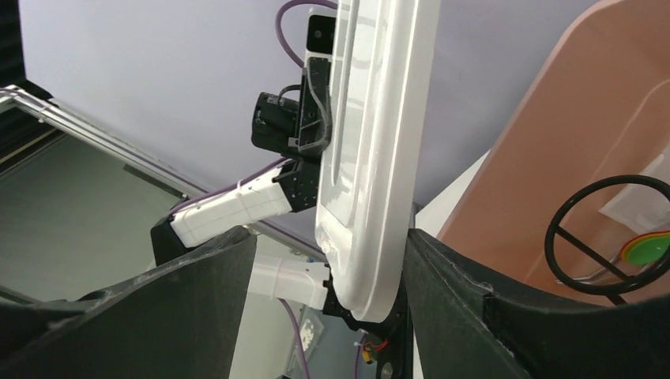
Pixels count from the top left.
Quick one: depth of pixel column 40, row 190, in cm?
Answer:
277.3 cm
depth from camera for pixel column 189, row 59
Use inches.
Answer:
26.0 in
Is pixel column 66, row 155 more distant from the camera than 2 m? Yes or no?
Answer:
yes
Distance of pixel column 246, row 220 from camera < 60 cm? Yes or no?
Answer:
yes
